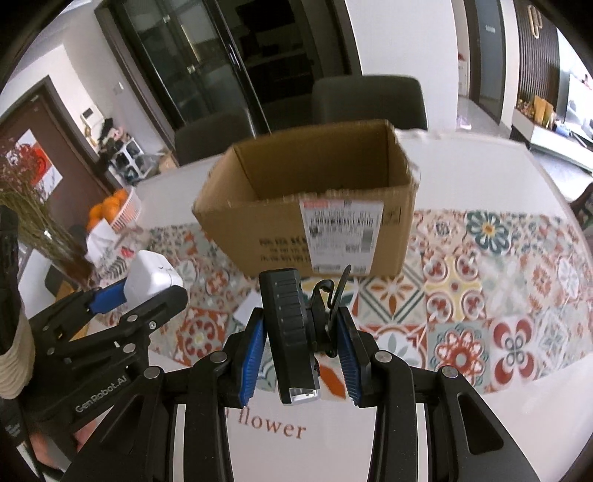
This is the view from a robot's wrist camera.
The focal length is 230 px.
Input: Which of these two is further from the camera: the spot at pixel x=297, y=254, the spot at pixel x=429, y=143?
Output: spot at pixel x=429, y=143
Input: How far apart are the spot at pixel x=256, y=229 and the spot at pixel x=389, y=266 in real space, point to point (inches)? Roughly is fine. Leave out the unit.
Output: 6
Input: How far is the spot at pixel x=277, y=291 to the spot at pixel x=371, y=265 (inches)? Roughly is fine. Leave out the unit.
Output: 7
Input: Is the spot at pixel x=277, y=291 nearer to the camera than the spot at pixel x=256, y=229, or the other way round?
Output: spot at pixel x=277, y=291
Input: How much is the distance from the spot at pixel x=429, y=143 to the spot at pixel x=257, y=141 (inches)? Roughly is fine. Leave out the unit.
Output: 16
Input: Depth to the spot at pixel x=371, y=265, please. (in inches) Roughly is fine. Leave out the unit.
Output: 11
